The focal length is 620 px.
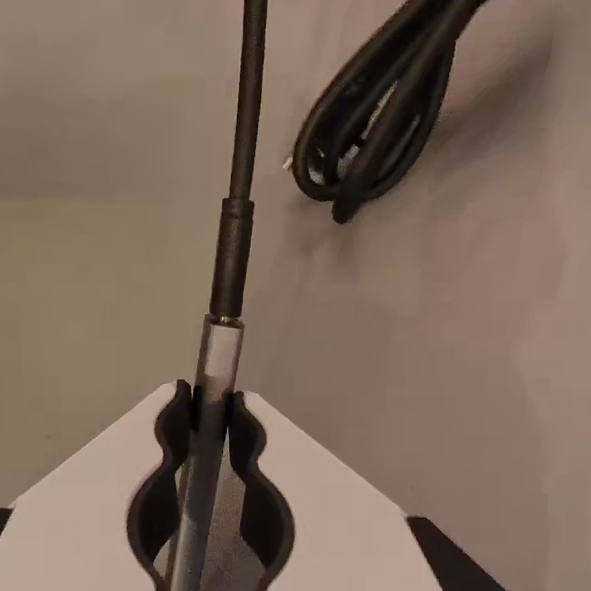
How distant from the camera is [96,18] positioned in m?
0.286

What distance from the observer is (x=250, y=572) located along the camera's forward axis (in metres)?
0.163

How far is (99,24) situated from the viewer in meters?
0.284

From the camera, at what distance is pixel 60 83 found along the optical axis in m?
0.280

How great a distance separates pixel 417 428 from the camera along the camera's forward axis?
0.551 ft

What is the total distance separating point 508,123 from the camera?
7.78 inches

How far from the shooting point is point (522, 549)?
14.7 cm
